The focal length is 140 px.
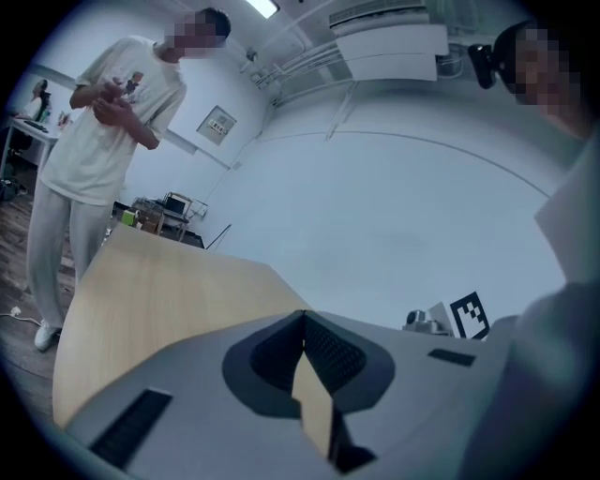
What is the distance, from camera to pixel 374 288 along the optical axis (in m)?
0.671

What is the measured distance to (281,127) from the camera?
176.0cm

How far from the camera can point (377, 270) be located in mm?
687

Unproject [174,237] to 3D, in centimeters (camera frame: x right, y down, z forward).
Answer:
(-195.2, -3.5, 176.7)

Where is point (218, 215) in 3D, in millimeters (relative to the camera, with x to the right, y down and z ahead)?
(-1235, -374, 1944)

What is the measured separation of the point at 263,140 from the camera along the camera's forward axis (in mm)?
1930

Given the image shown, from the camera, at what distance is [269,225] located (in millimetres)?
1254

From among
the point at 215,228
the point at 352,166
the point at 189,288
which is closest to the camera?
the point at 189,288

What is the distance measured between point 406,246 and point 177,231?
2.815 metres

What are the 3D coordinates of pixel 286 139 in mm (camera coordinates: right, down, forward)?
(-185, -1290, 1581)

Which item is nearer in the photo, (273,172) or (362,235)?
(362,235)

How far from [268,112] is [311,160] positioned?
1961 millimetres

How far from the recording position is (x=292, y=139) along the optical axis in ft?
4.930

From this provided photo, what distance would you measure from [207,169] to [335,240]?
7.697 ft

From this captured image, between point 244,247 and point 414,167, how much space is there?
5.109 ft

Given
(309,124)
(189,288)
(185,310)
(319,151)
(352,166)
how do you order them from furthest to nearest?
(309,124) > (319,151) > (352,166) > (189,288) > (185,310)

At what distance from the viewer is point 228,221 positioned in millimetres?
1718

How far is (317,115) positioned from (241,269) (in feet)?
6.175

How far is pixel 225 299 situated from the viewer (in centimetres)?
48.0

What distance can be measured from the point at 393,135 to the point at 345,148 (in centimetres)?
39.3

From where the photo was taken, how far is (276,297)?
0.705 metres

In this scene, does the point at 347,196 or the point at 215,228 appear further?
the point at 215,228

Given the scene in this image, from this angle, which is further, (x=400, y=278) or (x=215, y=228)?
(x=215, y=228)
